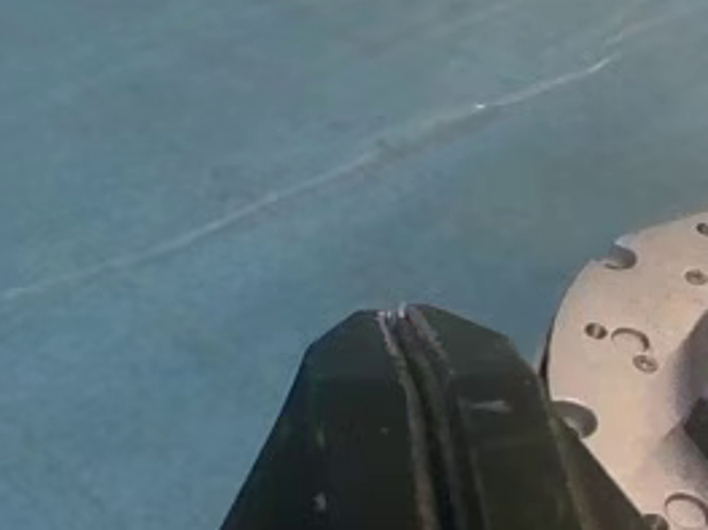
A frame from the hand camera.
Comparing the spot at (179,254) with the spot at (214,466), the object at greater depth is the spot at (179,254).
Comparing the spot at (703,337) with the spot at (359,197), the object at greater depth is the spot at (359,197).
Comparing the spot at (488,396) with the spot at (625,1), the object at greater depth is the spot at (625,1).
Looking through the camera, the spot at (170,28) is about two hundred eighty-eight millimetres away.
